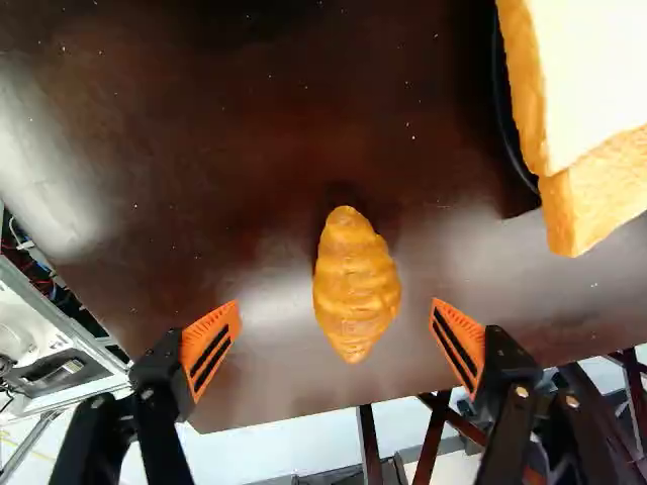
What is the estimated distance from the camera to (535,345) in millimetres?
272

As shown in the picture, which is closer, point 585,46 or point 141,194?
point 585,46

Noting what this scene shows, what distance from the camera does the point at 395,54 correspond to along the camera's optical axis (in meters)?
0.128

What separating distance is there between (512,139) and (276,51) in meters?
0.142

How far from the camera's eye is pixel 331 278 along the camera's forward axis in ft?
0.523

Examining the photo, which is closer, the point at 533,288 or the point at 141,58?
the point at 141,58

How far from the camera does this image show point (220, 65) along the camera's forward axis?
12.3 centimetres

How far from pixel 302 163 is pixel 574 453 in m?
0.181

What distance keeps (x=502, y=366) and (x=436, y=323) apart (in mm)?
60

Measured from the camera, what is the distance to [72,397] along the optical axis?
57.9 cm

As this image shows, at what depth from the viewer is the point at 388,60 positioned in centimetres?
12.9

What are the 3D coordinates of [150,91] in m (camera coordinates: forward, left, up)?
(0.125, 0.098, 0.087)

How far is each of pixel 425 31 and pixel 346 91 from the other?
50mm

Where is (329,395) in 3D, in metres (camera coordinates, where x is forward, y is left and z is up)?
(0.281, 0.006, -0.166)

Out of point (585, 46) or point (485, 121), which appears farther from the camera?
point (485, 121)

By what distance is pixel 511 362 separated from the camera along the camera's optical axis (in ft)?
0.362

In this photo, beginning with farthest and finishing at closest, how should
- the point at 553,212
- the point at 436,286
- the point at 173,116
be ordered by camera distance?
the point at 436,286 > the point at 553,212 > the point at 173,116

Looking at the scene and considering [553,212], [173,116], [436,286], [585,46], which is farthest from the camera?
[436,286]

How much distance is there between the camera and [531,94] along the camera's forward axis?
4.31 inches

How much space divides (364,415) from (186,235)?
0.510 meters

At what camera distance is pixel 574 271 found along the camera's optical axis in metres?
0.222

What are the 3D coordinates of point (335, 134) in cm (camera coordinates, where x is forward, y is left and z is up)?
(14.5, -0.1, 7.2)

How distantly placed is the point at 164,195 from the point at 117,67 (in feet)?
0.224
